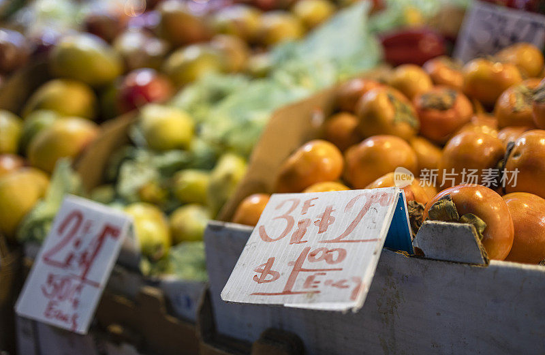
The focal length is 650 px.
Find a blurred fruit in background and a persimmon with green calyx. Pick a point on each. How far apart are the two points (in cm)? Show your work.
Blurred fruit in background: pixel (63, 99), depth ≈ 100.4 cm
Persimmon with green calyx: pixel (476, 215), depth ≈ 53.2 cm
Difference across the image ≈ 51.5 cm
Depth difference = 100.4 − 53.2 = 47.2 cm
Straight-line distance = √(difference across the image² + depth difference²) = √(51.5² + 47.2²) = 69.9 cm
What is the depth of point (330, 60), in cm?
102.5
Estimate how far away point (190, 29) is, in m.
1.153
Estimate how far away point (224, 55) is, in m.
1.081
